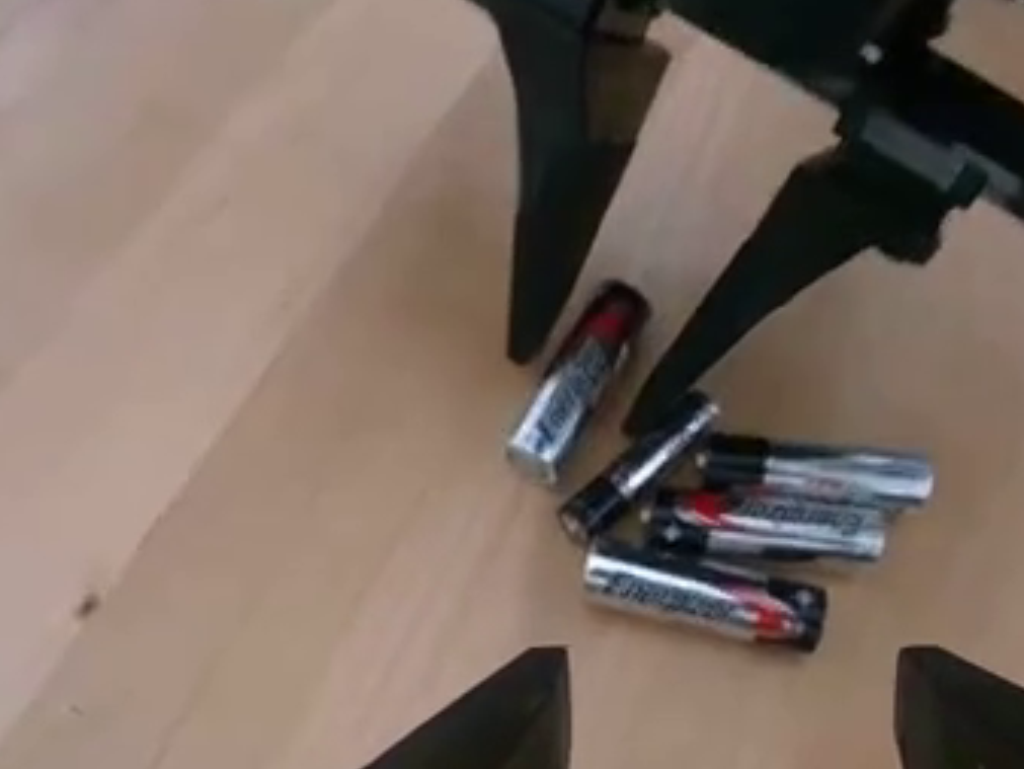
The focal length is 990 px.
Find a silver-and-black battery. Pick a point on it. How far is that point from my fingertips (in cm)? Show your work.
Where the fingertips would meet: at (747, 697), depth ≈ 11.0 cm
Silver-and-black battery: at (779, 527), depth ≈ 20.8 cm
Forward = object depth - fingertip depth = 20.8 - 11.0 = 9.8 cm
Right of the fingertips ≈ 1.6 cm
Down from the fingertips ≈ -1.9 cm
Distance = √(forward² + right² + down²) = √(9.8² + 1.6² + (-1.9)²) = 10.1 cm
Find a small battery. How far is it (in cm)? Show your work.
Location: (597, 509)
Opposite edges: (570, 532), (712, 404)
Size in pixels = √((712 - 570)² + (532 - 404)²) = 191 px
Physical size ≈ 4.4 cm
Depth = focal length × physical size / size in pixels = 990 × 4.4 / 191 = 22.8 cm
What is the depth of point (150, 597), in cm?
19.8
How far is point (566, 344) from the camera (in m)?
0.22
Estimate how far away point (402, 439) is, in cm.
21.9
